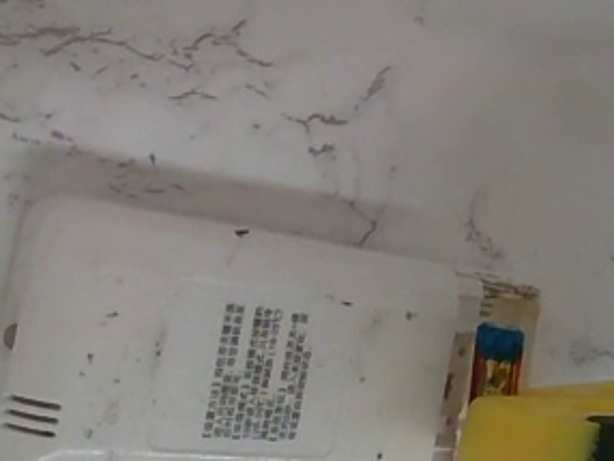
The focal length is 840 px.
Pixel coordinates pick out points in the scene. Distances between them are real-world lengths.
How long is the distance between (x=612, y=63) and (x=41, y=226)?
0.167 metres

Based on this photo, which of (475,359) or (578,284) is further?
(578,284)

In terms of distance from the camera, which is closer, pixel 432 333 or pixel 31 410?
pixel 31 410

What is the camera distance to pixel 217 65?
0.568 feet

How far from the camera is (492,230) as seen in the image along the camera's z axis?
8.66 inches

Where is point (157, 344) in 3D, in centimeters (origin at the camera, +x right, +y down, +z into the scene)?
(-2.7, 2.0, 15.3)

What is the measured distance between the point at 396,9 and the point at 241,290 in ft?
0.262

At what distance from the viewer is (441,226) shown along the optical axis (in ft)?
0.690

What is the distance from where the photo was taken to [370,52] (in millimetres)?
194

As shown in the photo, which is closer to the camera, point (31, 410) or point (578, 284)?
point (31, 410)

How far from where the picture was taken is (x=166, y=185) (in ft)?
0.556

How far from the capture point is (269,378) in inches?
6.53

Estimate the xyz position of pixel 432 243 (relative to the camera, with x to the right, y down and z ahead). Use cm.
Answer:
(3.0, 0.3, 20.9)

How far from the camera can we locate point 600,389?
192 millimetres

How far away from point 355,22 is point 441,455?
0.098 meters

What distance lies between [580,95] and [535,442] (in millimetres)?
110

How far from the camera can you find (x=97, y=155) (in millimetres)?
161

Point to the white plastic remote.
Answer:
[226,365]
